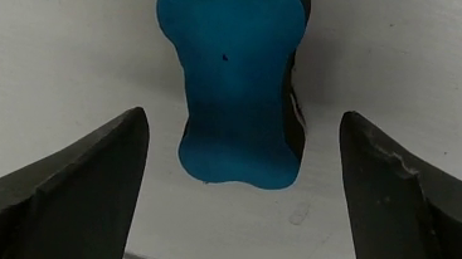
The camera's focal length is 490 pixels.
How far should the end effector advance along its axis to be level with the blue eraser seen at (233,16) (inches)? Looks like 0.3 inches.
